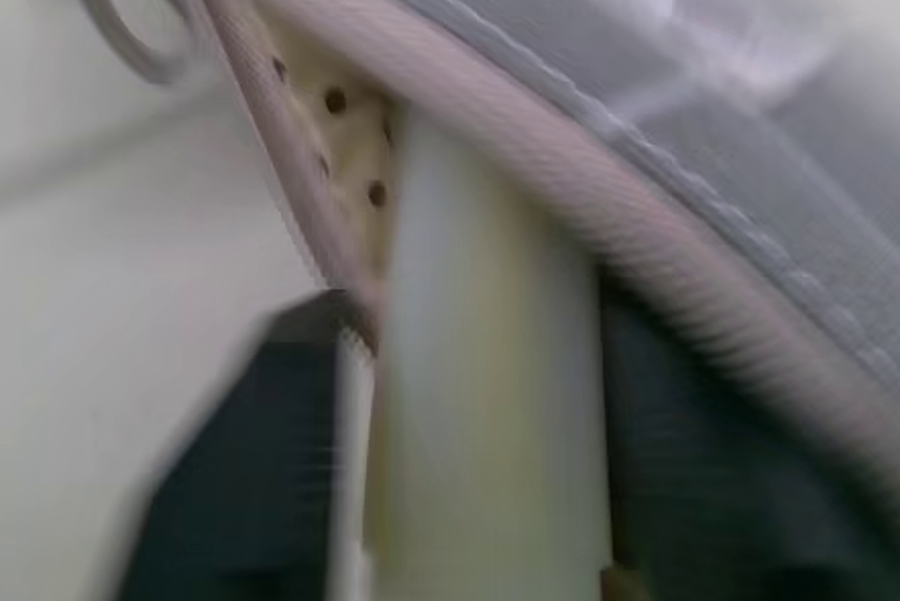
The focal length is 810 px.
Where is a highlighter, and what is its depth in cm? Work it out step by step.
Position in the image: (483, 410)
Edge pixels: (379, 362), (600, 376)
Span in the image = sqrt((600 - 379)**2 + (376 - 362)**2) = 221 px
Actual span ~ 2.1 cm
Depth = focal length * actual span / span in the image = 810 * 2.1 / 221 = 7.7 cm
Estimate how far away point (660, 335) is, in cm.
6.9
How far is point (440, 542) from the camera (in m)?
0.07
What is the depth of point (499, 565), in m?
0.07
